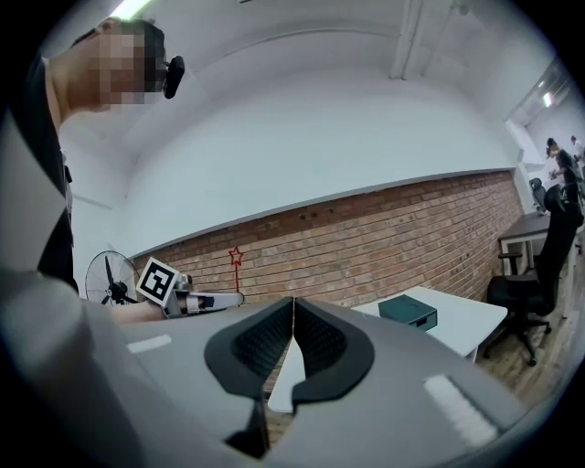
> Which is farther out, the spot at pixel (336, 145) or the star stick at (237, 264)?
the star stick at (237, 264)
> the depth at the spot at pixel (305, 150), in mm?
~821mm
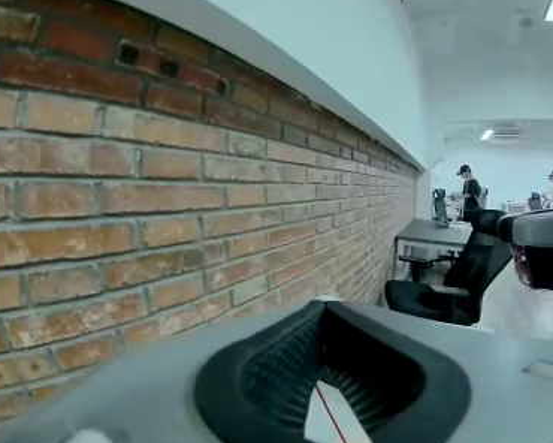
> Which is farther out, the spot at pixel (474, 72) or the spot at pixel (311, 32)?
the spot at pixel (474, 72)
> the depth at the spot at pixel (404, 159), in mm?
~1735mm
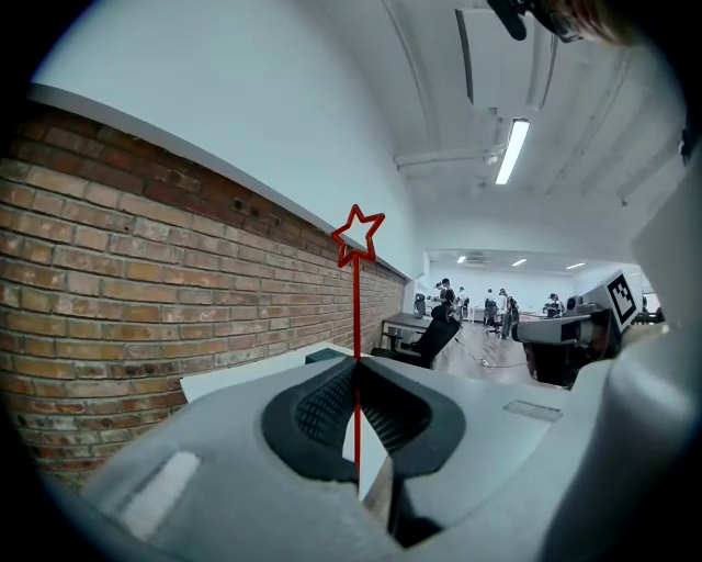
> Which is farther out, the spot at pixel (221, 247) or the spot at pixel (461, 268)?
the spot at pixel (461, 268)
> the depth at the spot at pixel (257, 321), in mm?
~624mm
